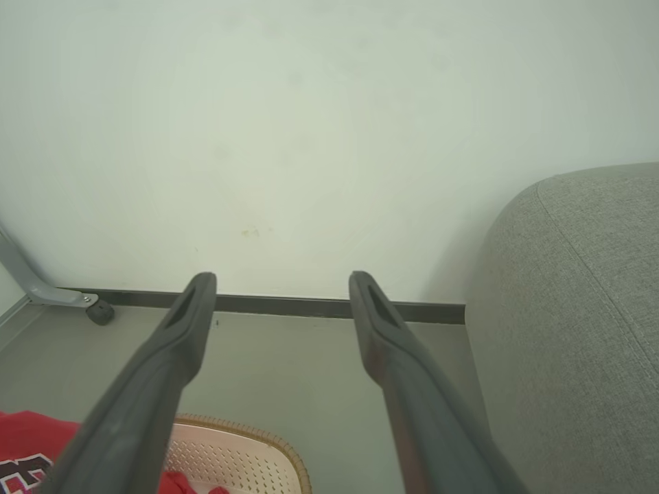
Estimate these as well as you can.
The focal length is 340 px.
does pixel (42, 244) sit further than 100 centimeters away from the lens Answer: no
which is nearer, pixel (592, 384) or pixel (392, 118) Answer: pixel (592, 384)
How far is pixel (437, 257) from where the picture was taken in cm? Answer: ~57.0 centimeters
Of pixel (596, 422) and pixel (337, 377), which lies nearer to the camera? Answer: pixel (596, 422)
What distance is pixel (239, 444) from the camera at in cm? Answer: ~37.9 centimeters
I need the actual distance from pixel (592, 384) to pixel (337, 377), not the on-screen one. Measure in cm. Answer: ~40.3 centimeters
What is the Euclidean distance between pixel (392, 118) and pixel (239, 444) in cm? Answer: ~45.0 centimeters
